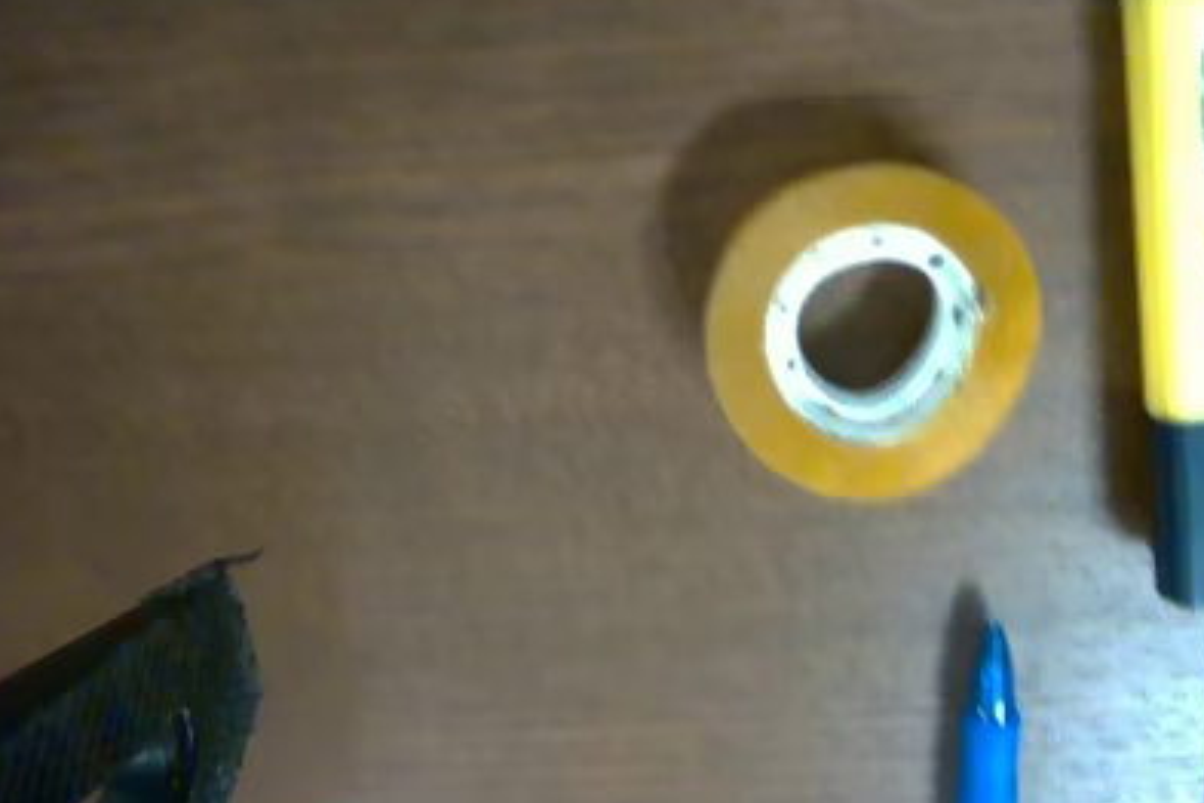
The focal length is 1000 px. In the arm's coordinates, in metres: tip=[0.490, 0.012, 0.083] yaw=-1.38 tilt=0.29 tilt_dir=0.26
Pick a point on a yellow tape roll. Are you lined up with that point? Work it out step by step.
Yellow tape roll: pixel (868, 335)
Spot straight below the gripper: (755, 408)
Gap right in the image ≈ 0.020 m
Gap up in the image ≈ 0.008 m
Image right, in the arm's axes = (cos(yaw), sin(yaw)) = (cos(-1.38), sin(-1.38)) = (0.190, -0.982)
Image up, in the arm's axes = (-sin(yaw), cos(yaw)) = (0.982, 0.190)
Move = gap right × image right + gap up × image up = 0.020 × (0.190, -0.982) + 0.008 × (0.982, 0.190) = (0.012, -0.018) m
Goal = tip + move = (0.490, 0.012) + (0.012, -0.018) = (0.502, -0.006) m
Length of the move = √(0.012² + (-0.018)²) = 0.022 m
Lined up (within 0.02 m)? 0.022 ≥ 0.02, so no
